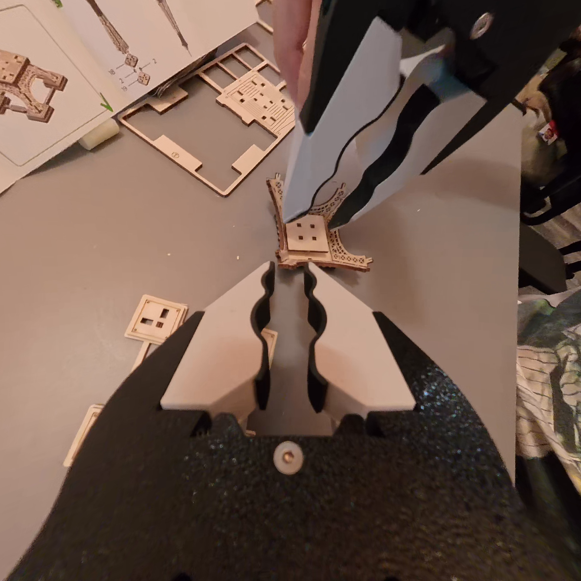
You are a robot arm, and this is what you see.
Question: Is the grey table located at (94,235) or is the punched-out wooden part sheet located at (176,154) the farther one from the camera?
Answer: the punched-out wooden part sheet

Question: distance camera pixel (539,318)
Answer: around 29.2 centimetres

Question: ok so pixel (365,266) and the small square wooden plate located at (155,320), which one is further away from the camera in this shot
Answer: pixel (365,266)

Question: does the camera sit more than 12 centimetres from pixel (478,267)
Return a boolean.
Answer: true

